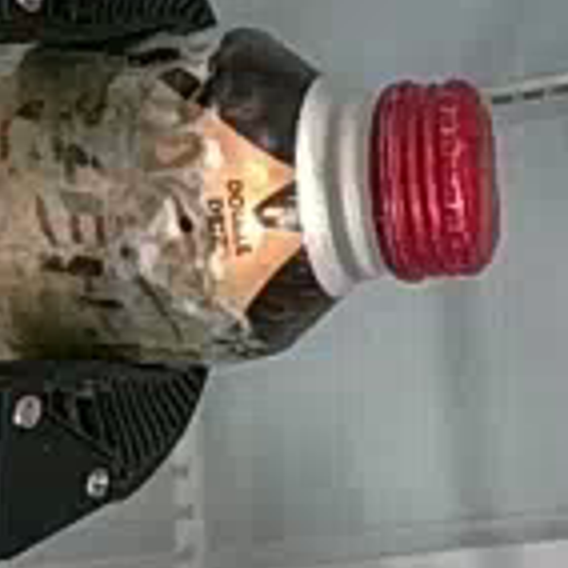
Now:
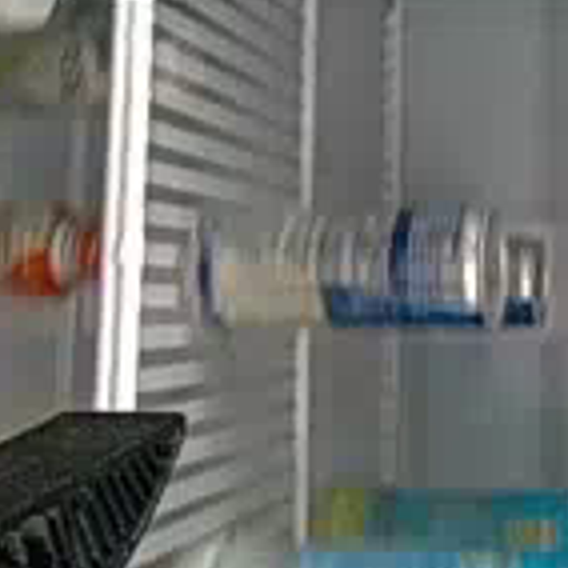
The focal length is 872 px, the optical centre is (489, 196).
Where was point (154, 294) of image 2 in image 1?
out of view
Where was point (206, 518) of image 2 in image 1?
out of view
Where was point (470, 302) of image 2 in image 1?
out of view
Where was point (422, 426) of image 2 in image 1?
out of view
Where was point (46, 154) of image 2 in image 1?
out of view
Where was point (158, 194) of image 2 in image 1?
out of view
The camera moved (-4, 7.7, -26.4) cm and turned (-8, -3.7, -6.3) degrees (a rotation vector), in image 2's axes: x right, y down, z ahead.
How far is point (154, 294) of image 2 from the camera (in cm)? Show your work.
Same point in image 1: out of view, so can't triangulate
Estimated depth ≈ 35.5 cm
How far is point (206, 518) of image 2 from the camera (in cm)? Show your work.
Same point in image 1: out of view, so can't triangulate
Estimated depth ≈ 38.8 cm
